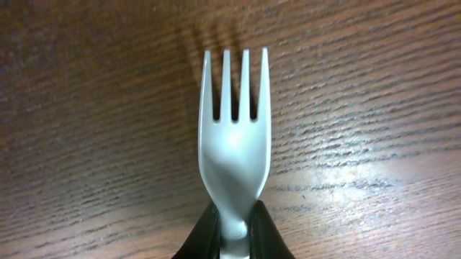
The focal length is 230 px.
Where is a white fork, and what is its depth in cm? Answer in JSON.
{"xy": [234, 141], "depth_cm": 8.2}
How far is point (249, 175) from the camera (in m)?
0.084
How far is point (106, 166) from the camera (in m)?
0.089
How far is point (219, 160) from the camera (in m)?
0.083
